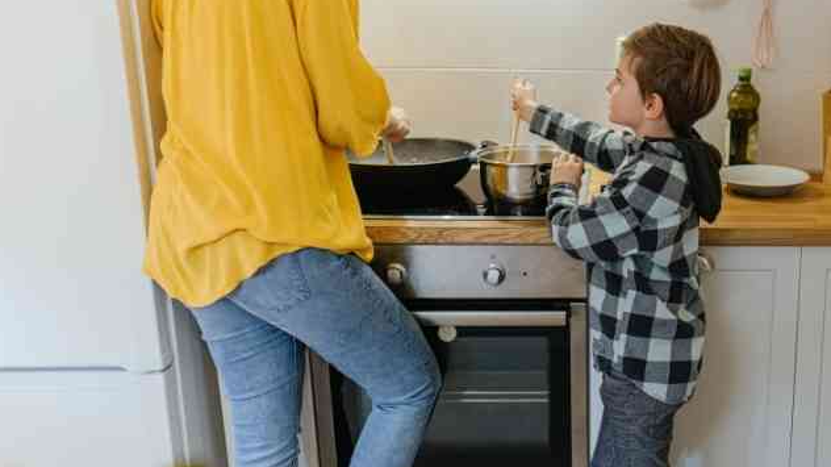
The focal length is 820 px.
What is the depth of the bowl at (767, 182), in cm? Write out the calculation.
Opposite edges: (723, 179), (810, 179)
Physical span ≈ 18.5 cm
Span in pixels = 810 - 723 = 87 px
Depth = focal length * physical span / span in pixels = 820 * 18.5 / 87 = 174.4 cm
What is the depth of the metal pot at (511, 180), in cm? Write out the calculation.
Opposite edges: (476, 163), (551, 163)
Physical span ≈ 14.4 cm
Span in pixels = 551 - 476 = 75 px
Depth = focal length * physical span / span in pixels = 820 * 14.4 / 75 = 157.4 cm
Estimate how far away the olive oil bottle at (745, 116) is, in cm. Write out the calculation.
Opposite edges: (745, 67), (740, 164)
Physical span ≈ 22.1 cm
Span in pixels = sqrt((745 - 740)^2 + (164 - 67)^2) = 97 px
Depth = focal length * physical span / span in pixels = 820 * 22.1 / 97 = 186.8 cm
